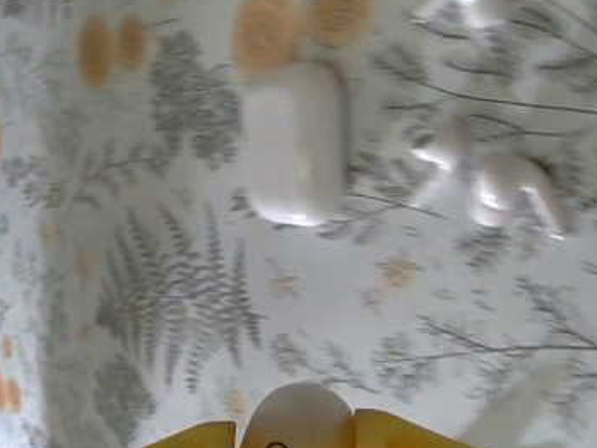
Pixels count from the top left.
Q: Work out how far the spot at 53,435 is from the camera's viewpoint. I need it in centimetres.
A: roughly 47.9cm
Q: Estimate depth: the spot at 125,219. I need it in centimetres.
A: roughly 37.1cm
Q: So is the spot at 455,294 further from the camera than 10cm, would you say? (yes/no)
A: yes
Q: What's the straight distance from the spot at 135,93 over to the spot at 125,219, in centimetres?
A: roughly 7.1cm
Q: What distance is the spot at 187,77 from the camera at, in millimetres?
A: roughly 313mm
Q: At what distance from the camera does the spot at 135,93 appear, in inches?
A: roughly 13.7in
